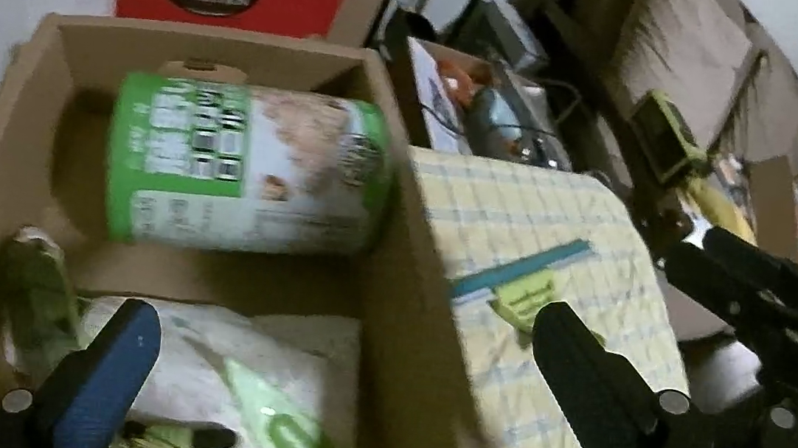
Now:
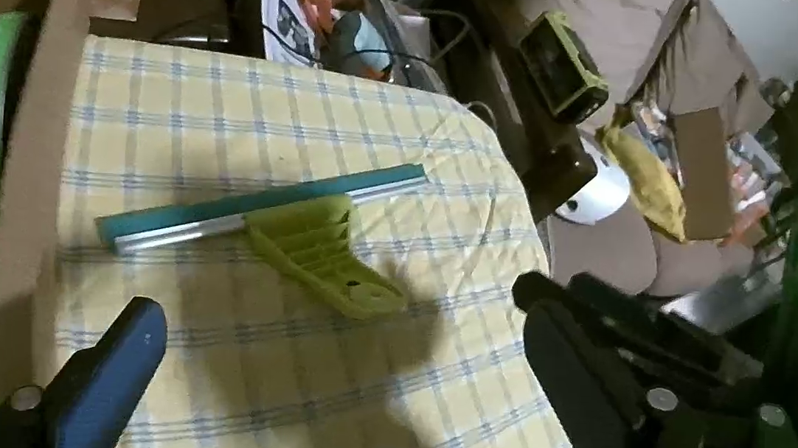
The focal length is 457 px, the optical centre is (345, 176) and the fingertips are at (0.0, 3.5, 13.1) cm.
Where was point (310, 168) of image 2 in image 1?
[520, 247]
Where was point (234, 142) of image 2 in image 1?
[469, 229]
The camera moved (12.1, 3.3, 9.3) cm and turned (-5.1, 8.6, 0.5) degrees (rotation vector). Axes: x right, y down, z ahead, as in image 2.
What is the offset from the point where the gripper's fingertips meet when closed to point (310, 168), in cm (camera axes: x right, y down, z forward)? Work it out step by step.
Match in image 1: (520, 247)
Lens distortion: too large to triangulate
Depth ≈ 31.2 cm
Right of the camera = (x − centre x) × depth / focal length = (310 − 345) × 31.2 / 457 = -2.4 cm
Down from the camera = (y − centre y) × depth / focal length = (168 − 176) × 31.2 / 457 = -0.5 cm
Offset = (right, down, depth) − fingertips = (-2.4, -0.5, 31.2) − (0.0, 3.5, 13.1) = (-2.4, -4.0, 18.1) cm
Between the fingers? no
